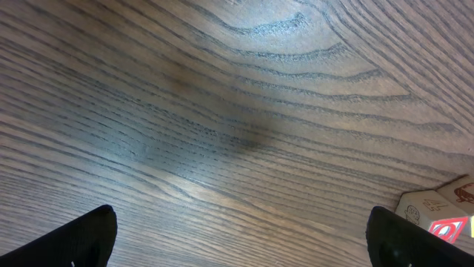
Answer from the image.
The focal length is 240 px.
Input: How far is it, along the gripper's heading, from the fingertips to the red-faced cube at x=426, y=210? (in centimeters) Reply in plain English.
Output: In the pointing direction, the distance still to close between the jaws and the red-faced cube at x=426, y=210 is 6.8cm.
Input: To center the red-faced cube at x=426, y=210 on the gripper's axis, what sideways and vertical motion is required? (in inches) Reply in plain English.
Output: In gripper coordinates, pointing the fingers straight at the red-faced cube at x=426, y=210 calls for a shift of 5.8in to the right and 2.4in down.
